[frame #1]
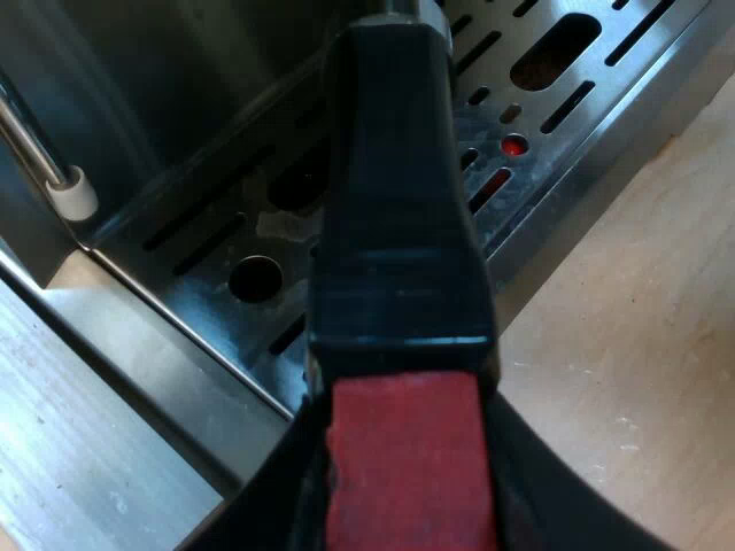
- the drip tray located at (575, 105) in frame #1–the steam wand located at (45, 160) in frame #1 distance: 201 mm
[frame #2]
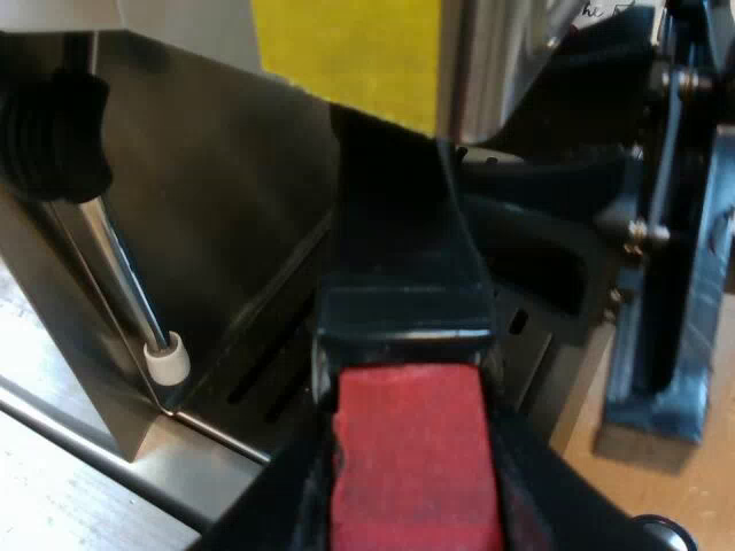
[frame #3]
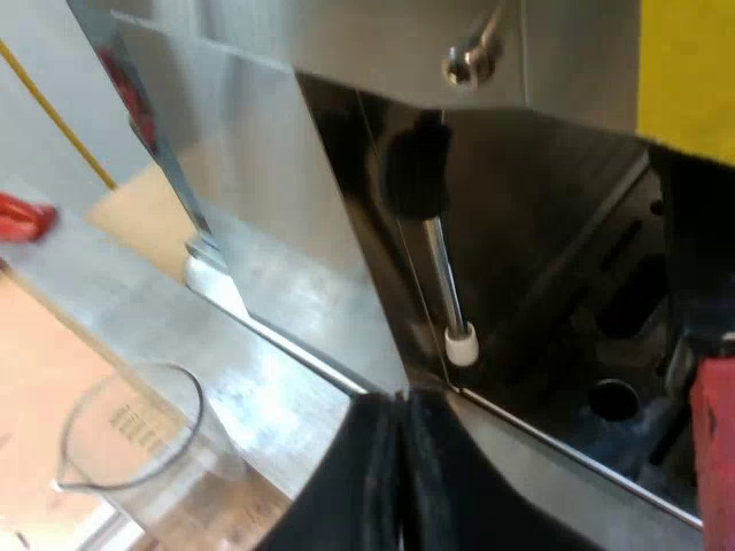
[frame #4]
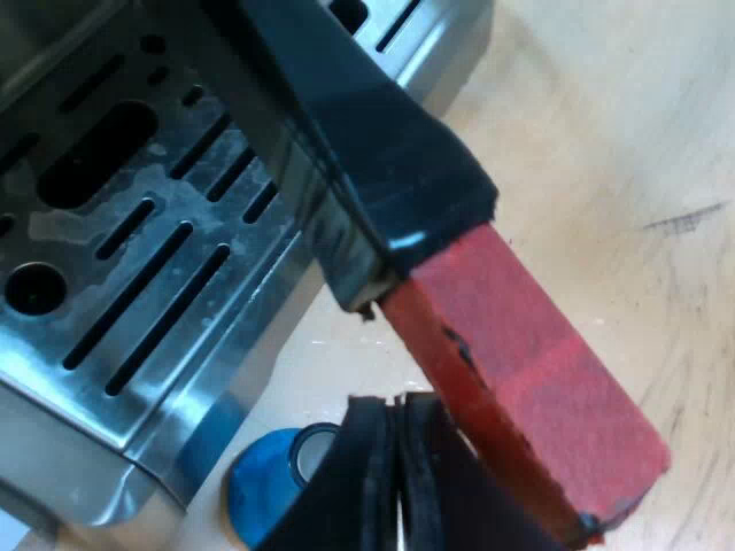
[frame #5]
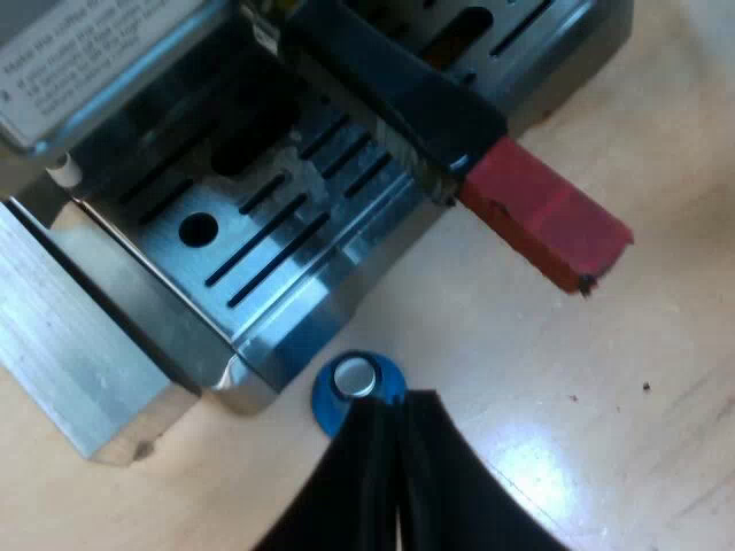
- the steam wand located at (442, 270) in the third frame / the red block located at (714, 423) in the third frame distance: 135 mm
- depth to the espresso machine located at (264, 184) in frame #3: 245 mm
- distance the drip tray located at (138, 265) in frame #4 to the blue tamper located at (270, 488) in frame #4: 90 mm
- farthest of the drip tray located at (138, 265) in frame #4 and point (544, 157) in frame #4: point (544, 157) in frame #4
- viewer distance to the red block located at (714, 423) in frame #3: 109 mm
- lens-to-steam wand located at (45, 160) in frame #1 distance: 212 mm
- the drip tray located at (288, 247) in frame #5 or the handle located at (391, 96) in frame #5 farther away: the drip tray
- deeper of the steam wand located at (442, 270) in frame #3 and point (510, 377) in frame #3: point (510, 377) in frame #3
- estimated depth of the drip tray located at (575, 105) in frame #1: 289 mm
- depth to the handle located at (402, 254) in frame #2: 101 mm
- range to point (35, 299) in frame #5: 339 mm
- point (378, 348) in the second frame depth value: 91 mm
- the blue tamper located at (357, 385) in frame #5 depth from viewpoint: 304 mm
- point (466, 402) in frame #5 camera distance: 369 mm
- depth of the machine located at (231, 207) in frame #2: 243 mm
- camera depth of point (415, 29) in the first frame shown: 129 mm
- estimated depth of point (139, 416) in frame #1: 230 mm
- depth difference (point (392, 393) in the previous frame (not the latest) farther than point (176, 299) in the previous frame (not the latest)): 67 mm
